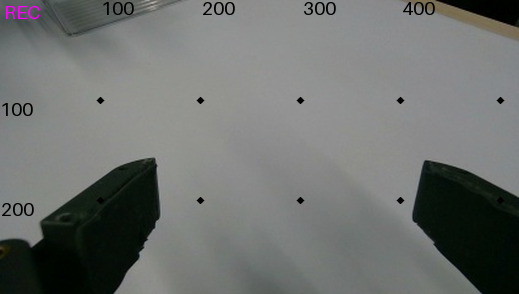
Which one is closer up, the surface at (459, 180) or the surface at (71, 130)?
the surface at (459, 180)
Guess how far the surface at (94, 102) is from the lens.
approximately 22.8 centimeters
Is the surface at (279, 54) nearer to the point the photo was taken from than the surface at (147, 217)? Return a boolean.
false
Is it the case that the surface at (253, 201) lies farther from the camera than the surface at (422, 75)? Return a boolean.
false
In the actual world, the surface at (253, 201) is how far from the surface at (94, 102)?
approximately 16.7 centimeters
